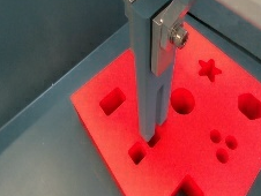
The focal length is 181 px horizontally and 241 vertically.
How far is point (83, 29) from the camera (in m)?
0.352
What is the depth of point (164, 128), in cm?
24.1
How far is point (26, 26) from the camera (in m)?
0.284
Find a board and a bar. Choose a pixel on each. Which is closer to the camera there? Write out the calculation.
Board: pixel (108, 131), depth ≈ 24.0 cm
Bar: pixel (143, 80), depth ≈ 15.7 cm
Compare the depths: 15.7 < 24.0
Closer to the camera: bar
